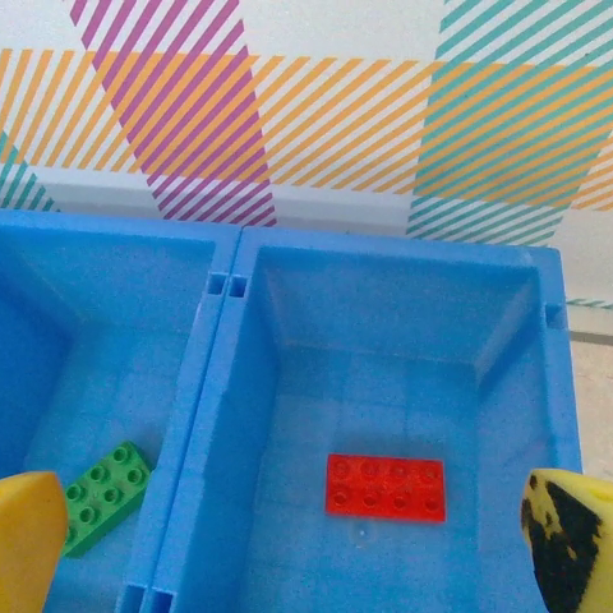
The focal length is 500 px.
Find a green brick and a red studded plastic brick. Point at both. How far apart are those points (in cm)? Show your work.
Green brick: at (109, 491), depth ≈ 28.7 cm
Red studded plastic brick: at (382, 488), depth ≈ 27.5 cm
Gap in the image plane ≈ 15.5 cm
Depth gap = 28.7 − 27.5 = 1.2 cm
Total distance = √(gap in the image plane² + depth gap²) = √(15.5² + 1.2²) = 15.5 cm
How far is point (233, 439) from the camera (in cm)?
23.3
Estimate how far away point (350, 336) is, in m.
0.315
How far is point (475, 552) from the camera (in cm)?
27.1
